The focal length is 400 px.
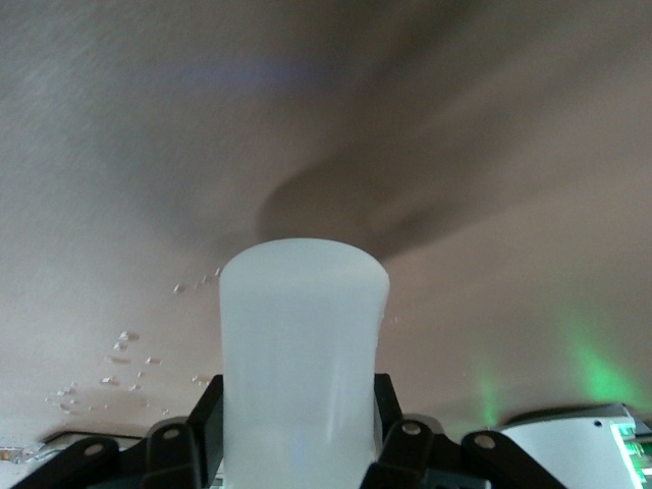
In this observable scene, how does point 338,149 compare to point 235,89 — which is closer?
point 235,89

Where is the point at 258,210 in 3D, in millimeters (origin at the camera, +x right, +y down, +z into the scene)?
(-29, -15, 164)

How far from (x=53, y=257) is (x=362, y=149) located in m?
0.156

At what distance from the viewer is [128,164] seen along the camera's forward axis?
0.141 metres

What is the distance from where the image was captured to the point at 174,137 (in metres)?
0.132

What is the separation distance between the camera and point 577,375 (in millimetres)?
376

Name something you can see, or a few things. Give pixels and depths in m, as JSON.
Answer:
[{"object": "bottle", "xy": [304, 307], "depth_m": 0.128}]

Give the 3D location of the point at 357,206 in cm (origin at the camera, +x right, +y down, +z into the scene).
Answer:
(1.2, -1.7, 16.4)

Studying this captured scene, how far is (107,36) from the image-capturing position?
0.341 ft

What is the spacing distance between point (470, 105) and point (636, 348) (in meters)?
0.309

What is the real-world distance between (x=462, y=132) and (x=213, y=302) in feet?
0.535

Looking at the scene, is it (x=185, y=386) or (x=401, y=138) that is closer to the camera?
(x=401, y=138)

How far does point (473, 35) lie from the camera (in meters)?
0.107

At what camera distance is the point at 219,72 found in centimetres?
11.4

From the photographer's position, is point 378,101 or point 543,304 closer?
point 378,101

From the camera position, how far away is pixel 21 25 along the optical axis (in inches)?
3.99

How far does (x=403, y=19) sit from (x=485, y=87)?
35 mm

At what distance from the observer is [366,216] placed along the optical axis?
0.558 feet
